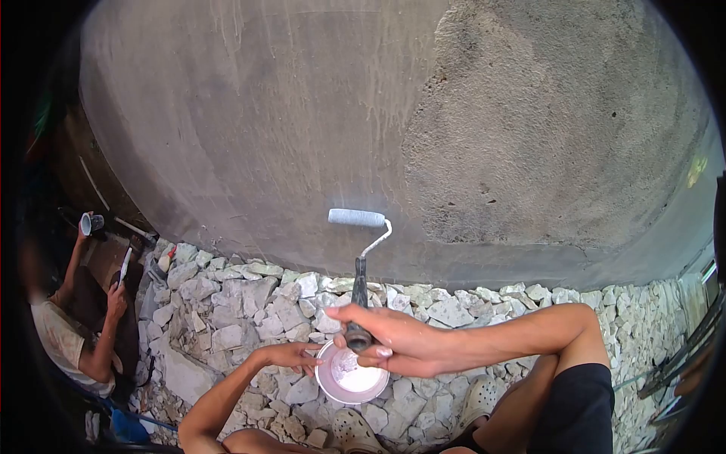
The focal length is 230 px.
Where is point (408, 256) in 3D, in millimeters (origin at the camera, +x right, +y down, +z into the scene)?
(91, 73, 631)

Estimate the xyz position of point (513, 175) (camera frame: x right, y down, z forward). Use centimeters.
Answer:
(25.7, -10.2, 37.2)

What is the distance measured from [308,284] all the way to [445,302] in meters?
0.44

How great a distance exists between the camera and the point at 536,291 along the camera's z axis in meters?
0.66

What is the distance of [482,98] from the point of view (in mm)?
275

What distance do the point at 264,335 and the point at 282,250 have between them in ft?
0.96

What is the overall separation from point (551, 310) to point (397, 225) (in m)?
0.37

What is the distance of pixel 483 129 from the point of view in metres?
0.31

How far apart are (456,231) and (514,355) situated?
34.2 centimetres

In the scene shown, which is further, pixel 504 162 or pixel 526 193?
pixel 526 193

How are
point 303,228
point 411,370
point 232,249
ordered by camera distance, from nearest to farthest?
point 411,370 < point 303,228 < point 232,249

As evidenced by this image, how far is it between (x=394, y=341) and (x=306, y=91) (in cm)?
35.4

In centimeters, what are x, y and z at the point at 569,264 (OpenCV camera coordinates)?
(67.3, 12.0, 59.3)

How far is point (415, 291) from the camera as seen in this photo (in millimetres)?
717

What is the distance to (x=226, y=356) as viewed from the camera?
1.859ft

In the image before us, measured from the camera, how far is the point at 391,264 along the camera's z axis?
2.240ft

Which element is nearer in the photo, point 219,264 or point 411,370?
point 411,370

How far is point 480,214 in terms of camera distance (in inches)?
18.38

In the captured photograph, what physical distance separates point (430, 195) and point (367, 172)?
129mm

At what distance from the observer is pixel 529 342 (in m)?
0.20

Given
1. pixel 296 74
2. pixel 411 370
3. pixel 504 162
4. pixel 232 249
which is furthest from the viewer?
pixel 232 249

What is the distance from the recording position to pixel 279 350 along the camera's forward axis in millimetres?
400

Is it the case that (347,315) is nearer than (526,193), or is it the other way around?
(347,315)
